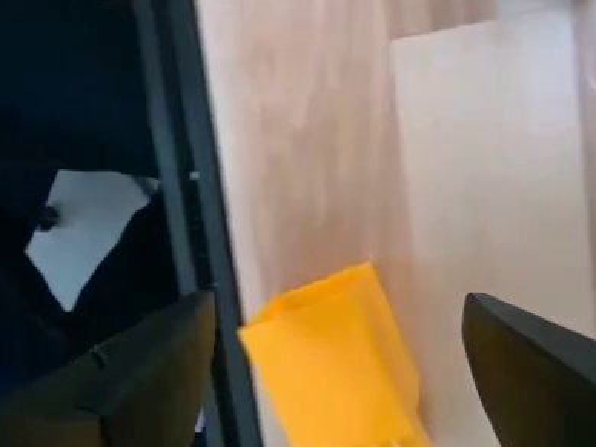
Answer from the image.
the surface at (315, 433) distance from viewpoint: 13.2 cm
the surface at (535, 42) camera distance: 12.4 cm
distance camera to the surface at (544, 215): 12.9 cm
viewer distance to the surface at (226, 59): 14.8 cm
Euclidean the surface at (510, 134)–the surface at (573, 234): 3.0 cm
the surface at (573, 234) depth estimate: 12.8 cm
